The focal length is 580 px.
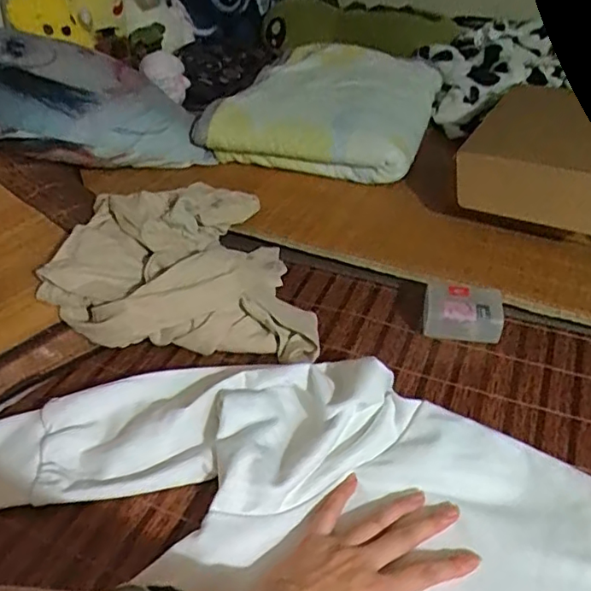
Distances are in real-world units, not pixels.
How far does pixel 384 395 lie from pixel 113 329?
0.921 feet

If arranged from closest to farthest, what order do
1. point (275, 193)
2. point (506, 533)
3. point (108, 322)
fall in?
point (506, 533) < point (108, 322) < point (275, 193)

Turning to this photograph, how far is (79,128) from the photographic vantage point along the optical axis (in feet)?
2.650

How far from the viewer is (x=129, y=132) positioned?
857mm

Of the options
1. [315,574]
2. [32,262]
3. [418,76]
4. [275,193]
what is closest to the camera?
[315,574]

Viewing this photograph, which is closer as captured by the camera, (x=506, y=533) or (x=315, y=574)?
(x=315, y=574)

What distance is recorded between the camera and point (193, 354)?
0.638 metres

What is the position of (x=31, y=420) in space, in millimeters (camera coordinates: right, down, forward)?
(-258, 122, 560)

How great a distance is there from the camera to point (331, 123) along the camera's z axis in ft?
2.856

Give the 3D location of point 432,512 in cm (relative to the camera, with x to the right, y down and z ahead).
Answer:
(11.6, 18.3, 48.8)

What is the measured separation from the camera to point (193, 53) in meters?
1.198

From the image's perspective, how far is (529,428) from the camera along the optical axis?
56.1cm

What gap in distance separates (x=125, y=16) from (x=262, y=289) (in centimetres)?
71.5

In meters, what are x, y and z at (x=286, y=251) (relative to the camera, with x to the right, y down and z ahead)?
(-0.012, -0.057, 0.753)

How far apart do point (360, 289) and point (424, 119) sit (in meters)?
0.441

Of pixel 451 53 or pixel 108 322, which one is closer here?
pixel 108 322

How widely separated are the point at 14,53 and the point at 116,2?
0.340 m

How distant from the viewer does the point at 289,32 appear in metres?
1.225

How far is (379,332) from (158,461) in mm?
282

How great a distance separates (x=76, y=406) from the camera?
56.4cm

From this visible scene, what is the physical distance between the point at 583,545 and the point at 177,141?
0.734m

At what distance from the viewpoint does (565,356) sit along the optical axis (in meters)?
0.627
